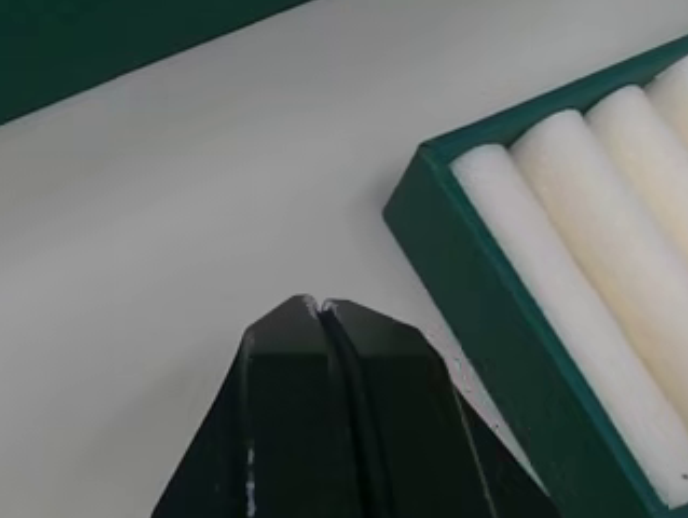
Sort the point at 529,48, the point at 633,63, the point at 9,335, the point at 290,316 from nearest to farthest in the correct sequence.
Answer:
the point at 290,316
the point at 9,335
the point at 633,63
the point at 529,48

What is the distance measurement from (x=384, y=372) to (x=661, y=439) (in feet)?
0.22

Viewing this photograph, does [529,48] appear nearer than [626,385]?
No

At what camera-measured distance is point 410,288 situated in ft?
0.48

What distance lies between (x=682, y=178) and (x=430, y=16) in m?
0.06

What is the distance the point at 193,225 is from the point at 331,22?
0.05m

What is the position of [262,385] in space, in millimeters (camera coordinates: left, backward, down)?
(7, -71, 11)

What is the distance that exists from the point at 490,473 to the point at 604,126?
0.09 metres

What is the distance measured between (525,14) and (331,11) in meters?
0.04

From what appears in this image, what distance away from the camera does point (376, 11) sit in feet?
0.54

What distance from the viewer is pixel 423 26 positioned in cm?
16.6

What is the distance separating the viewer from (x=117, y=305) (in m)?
0.13

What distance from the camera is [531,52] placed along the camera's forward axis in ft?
0.56

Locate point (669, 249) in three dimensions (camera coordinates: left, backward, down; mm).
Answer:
(-51, -139, -2)

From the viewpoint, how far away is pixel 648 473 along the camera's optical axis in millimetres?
121

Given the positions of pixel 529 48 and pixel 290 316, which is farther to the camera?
pixel 529 48

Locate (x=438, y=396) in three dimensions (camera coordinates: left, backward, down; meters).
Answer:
(-0.008, -0.074, 0.012)

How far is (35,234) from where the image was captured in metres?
0.13

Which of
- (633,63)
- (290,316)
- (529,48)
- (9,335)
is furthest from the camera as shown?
(529,48)

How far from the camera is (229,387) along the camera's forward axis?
0.245 ft

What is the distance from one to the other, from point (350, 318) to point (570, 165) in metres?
0.07

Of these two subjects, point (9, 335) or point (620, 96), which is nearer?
point (9, 335)

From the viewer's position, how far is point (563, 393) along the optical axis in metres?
0.12
